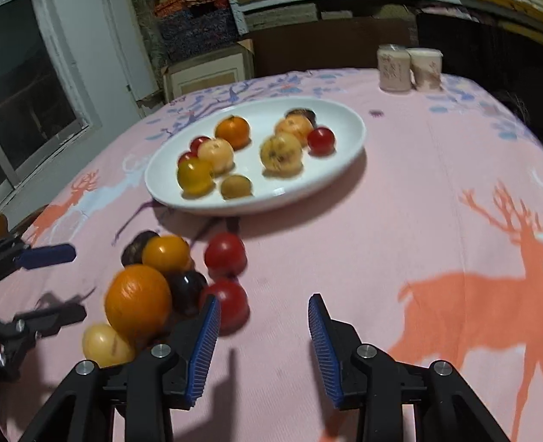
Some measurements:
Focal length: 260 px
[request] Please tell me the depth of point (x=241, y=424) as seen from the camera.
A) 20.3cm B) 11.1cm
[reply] B
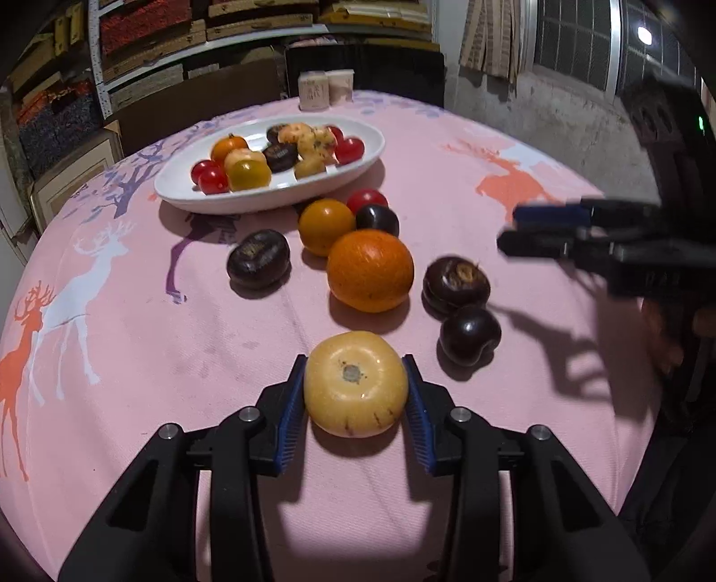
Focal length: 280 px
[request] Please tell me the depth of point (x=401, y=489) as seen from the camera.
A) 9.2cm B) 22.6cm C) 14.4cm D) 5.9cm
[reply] A
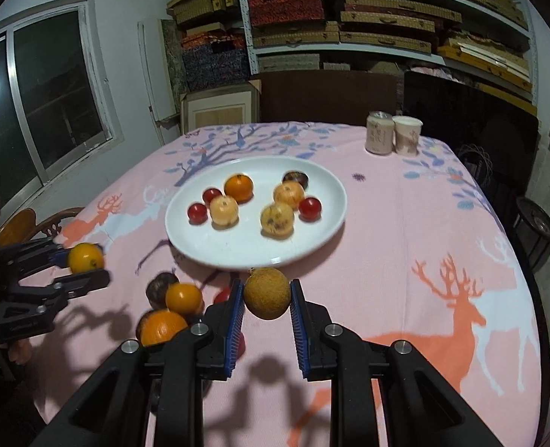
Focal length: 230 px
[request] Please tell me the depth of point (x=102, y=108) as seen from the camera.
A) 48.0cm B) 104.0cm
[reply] B
